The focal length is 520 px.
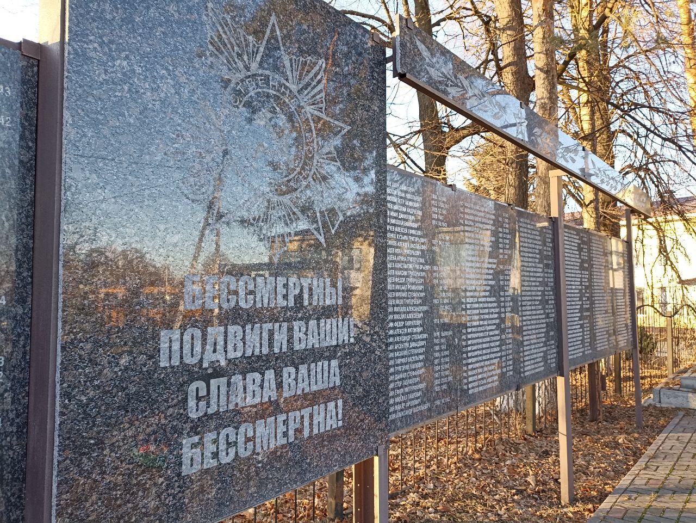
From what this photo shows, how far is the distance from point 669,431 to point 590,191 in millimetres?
4445

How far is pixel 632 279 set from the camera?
840 cm

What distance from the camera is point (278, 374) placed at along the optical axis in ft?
6.31

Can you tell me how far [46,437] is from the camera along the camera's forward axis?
4.37ft

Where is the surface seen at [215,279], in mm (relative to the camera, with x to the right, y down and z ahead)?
(-437, 59, 1730)

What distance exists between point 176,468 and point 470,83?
8.92ft

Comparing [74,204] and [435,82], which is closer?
[74,204]

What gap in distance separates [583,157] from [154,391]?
4.81 m

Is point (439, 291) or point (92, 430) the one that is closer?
point (92, 430)

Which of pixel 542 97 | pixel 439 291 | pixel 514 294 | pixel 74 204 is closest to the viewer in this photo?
pixel 74 204

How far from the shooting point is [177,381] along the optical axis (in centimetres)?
160

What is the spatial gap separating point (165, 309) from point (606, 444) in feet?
22.4

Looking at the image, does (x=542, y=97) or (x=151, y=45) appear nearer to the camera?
(x=151, y=45)

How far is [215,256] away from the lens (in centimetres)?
174

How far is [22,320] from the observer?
1354 mm

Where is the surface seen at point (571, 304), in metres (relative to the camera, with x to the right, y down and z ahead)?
(2.61, 0.50, 6.13)

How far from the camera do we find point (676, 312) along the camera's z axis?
464 inches

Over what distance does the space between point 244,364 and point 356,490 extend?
1.19 m

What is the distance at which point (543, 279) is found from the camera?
5.09 metres

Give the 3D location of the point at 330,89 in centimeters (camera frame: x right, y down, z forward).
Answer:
(-8, -74, 225)

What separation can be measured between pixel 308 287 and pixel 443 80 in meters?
1.57

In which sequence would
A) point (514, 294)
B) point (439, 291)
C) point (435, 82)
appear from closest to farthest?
point (435, 82)
point (439, 291)
point (514, 294)

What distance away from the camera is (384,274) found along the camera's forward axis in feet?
8.20
